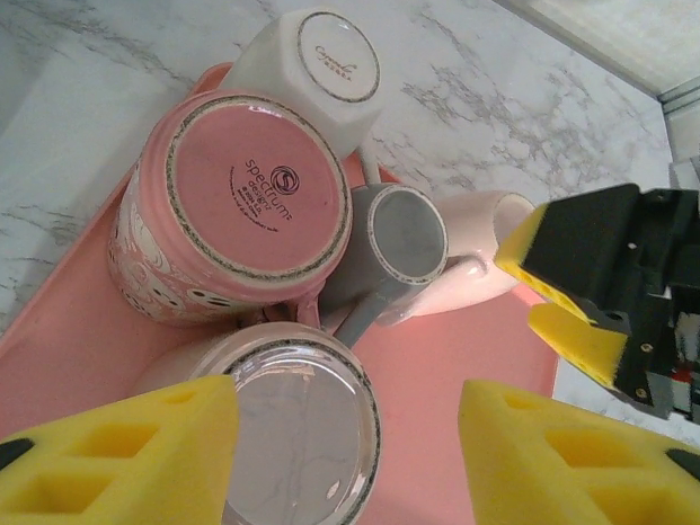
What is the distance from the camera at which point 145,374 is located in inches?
8.99

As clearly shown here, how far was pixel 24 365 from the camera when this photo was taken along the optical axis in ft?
0.679

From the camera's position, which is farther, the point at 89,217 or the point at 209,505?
the point at 89,217

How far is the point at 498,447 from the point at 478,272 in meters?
0.200

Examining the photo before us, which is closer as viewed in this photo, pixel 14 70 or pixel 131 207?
pixel 131 207

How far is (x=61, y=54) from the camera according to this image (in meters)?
0.248

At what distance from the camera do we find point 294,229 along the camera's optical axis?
0.173 meters

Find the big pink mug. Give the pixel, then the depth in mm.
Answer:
(246, 196), 166 mm

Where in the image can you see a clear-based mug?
[303,444]

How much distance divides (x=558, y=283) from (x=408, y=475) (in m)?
0.194

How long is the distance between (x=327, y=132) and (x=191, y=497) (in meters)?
0.170

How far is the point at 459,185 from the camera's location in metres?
0.409

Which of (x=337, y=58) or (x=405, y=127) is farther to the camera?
(x=405, y=127)

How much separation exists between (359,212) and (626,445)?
161 mm

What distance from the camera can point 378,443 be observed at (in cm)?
17.2

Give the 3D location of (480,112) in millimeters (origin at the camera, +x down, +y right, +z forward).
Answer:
(-154, 134, 451)

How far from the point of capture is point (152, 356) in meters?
0.239

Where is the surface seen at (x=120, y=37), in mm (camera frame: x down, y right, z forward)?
(-139, -142, 268)

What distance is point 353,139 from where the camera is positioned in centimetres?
22.3

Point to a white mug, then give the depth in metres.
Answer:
(325, 62), 0.202 metres
